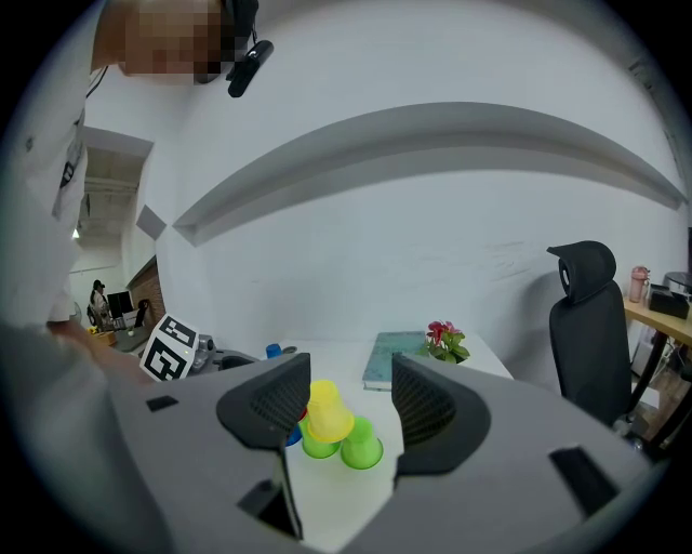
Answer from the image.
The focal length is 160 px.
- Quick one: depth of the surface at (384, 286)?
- 56.3 centimeters
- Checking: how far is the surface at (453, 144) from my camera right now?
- 42.2 centimeters
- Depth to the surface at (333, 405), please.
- 18.5 centimeters
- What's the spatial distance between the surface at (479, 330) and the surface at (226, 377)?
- 69.7 centimeters
